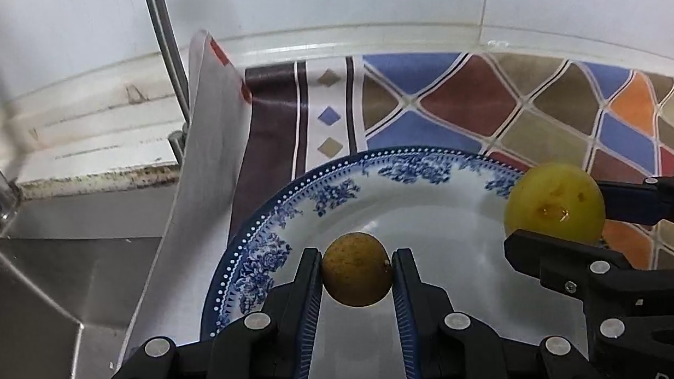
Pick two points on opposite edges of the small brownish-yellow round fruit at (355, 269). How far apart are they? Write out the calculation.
True size ≈ 2.6 cm
Edge pixels: (346, 234), (366, 306)
Size in the image = √((366 - 346)² + (306 - 234)²) = 75 px
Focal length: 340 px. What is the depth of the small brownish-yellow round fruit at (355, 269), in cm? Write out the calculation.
Depth = focal length × true size / size in the image = 340 × 2.6 / 75 = 11.8 cm
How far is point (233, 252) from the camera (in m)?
0.158
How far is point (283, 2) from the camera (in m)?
0.227
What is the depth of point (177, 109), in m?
0.257
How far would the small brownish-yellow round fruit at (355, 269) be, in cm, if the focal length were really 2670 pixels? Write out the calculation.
Depth = focal length × true size / size in the image = 2670 × 2.6 / 75 = 92.6 cm
